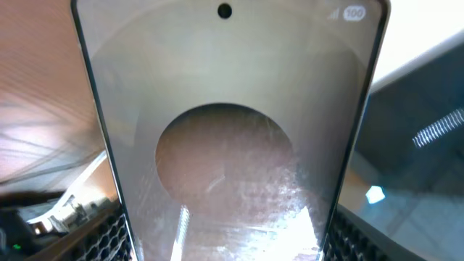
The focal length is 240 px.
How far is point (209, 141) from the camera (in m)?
0.07
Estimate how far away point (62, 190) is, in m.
0.61
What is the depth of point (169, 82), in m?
0.07
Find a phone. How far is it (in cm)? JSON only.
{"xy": [229, 79], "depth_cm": 6.6}
